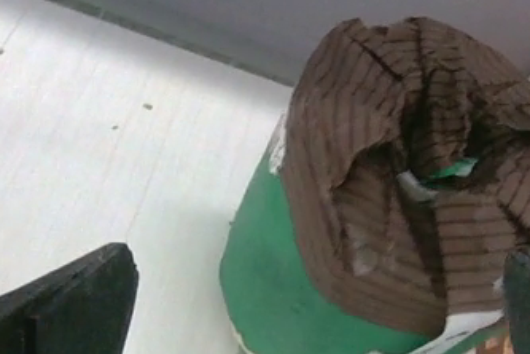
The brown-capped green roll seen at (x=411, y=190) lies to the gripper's right.
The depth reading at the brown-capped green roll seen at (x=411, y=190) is 0.197 meters.
